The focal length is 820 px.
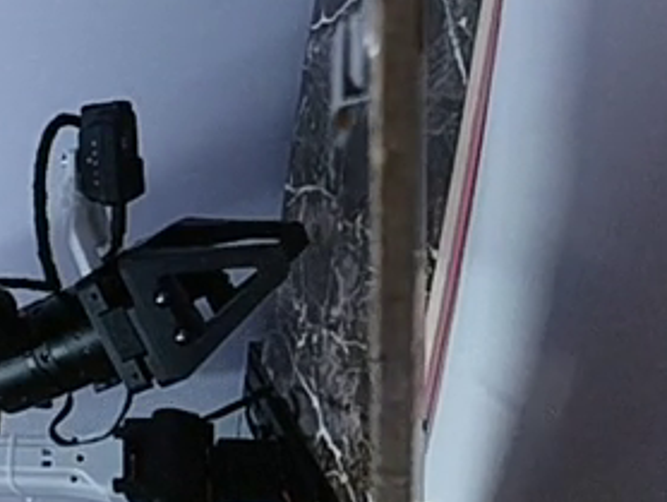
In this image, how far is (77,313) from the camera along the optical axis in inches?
17.18

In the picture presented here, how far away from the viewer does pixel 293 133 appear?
0.87 metres

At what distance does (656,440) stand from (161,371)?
0.24m

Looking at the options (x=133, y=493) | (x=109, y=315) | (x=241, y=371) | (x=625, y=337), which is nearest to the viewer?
(x=625, y=337)

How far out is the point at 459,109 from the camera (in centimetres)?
46.9

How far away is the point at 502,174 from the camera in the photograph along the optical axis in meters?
0.42

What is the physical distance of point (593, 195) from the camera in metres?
0.34

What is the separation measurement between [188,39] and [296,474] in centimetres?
43.9

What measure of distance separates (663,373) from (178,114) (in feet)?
2.08

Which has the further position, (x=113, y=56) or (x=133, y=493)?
(x=113, y=56)

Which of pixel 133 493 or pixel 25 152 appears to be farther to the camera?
pixel 25 152

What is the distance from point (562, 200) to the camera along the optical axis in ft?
1.20

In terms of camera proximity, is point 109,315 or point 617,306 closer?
point 617,306

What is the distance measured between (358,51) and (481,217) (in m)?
0.27

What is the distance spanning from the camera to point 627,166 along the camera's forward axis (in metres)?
0.32

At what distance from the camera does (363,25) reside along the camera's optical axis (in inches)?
25.59

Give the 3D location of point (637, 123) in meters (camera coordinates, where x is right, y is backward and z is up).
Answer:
(0.123, -0.314, 0.050)

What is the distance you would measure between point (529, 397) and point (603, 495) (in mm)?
73

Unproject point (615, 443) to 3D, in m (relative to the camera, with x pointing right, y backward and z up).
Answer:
(0.112, -0.316, -0.080)

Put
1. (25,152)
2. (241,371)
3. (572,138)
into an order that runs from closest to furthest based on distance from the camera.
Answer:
(572,138) < (25,152) < (241,371)

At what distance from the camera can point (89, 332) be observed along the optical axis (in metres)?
0.43

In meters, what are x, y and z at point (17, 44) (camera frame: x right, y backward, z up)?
(-0.320, -0.768, 0.199)

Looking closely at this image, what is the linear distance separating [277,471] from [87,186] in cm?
37.9
